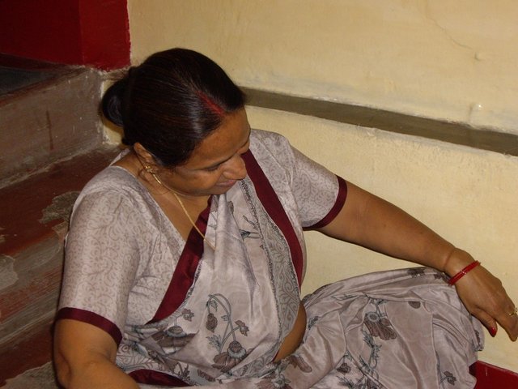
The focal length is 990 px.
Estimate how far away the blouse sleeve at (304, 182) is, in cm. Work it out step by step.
Edge pixels: (250, 139), (343, 206)
Real size ≈ 18.7 cm
Size in pixels = √((343 − 250)² + (206 − 139)²) = 115 px
Distance = focal length × real size ÷ size in pixels = 990 × 18.7 ÷ 115 = 161.0 cm
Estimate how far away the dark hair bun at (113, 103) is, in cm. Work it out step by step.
Edge pixels: (122, 78), (117, 126)
Real size ≈ 7.6 cm
Size in pixels = √((122 − 117)² + (126 − 78)²) = 48 px
Distance = focal length × real size ÷ size in pixels = 990 × 7.6 ÷ 48 = 156.8 cm
